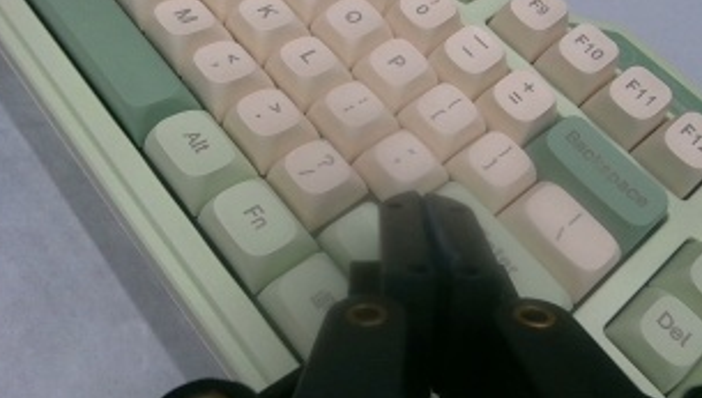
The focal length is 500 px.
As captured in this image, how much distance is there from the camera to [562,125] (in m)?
0.126

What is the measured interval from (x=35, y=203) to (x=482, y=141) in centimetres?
11.6

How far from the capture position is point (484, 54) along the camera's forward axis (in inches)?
5.33

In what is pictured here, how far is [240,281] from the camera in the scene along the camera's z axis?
10.9 centimetres

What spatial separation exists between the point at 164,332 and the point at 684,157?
13.7 cm

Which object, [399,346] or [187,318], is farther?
[187,318]

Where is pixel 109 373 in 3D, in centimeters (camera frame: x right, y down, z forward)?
(-5.5, 4.0, 11.5)

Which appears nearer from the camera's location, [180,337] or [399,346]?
[399,346]

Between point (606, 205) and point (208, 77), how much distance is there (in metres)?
0.101

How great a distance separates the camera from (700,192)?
129 mm

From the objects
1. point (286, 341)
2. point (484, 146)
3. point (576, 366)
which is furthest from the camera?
point (484, 146)

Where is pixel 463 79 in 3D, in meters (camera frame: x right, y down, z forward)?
(0.030, -0.032, 0.134)

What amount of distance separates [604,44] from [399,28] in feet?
0.189

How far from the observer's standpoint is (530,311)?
0.224ft

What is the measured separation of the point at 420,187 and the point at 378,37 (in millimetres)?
48

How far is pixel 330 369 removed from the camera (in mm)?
60

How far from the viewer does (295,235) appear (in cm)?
10.8

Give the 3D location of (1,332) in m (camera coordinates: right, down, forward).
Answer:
(-0.080, 0.031, 0.117)

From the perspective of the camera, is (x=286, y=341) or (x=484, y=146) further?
(x=484, y=146)

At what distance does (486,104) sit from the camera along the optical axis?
13.1 cm

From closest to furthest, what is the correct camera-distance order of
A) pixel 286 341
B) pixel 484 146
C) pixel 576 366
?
pixel 576 366
pixel 286 341
pixel 484 146

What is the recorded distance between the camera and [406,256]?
7.9 cm
